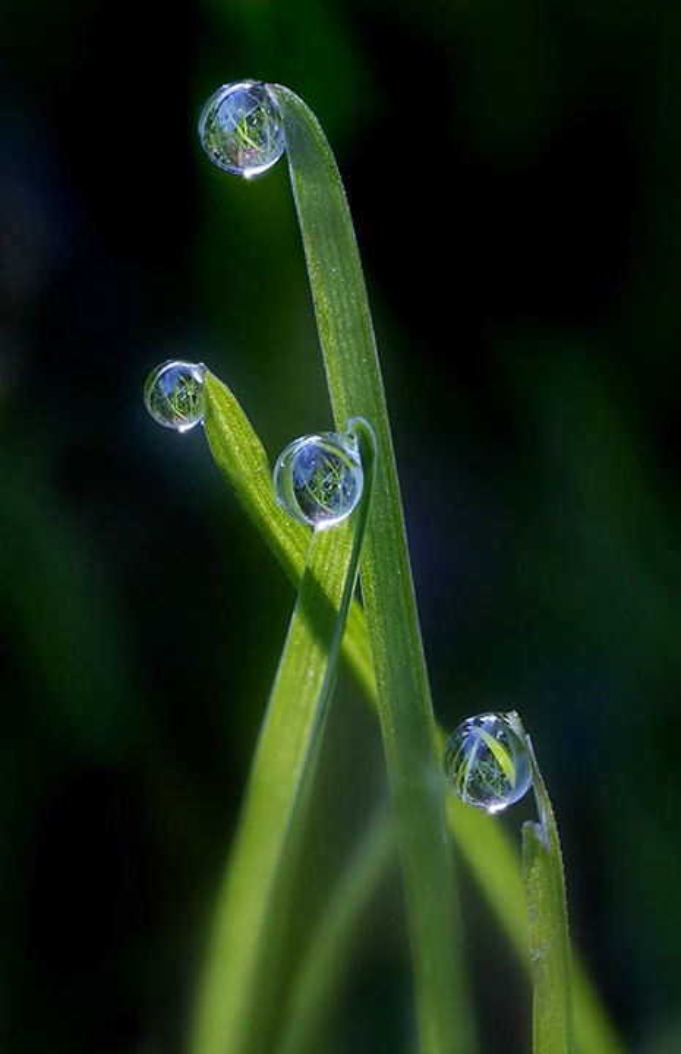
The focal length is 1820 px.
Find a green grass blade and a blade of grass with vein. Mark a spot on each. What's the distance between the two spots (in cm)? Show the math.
Green grass blade: at (548, 922), depth ≈ 4.1 cm
Blade of grass with vein: at (462, 819), depth ≈ 4.9 cm
Difference across the image ≈ 0.2 cm
Depth difference = 4.9 − 4.1 = 0.8 cm
Straight-line distance = √(difference across the image² + depth difference²) = √(0.2² + 0.8²) = 0.8 cm
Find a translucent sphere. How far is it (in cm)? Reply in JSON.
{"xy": [319, 477], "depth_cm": 4.1}
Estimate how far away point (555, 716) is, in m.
0.06
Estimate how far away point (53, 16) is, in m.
0.06
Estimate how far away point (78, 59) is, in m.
0.06
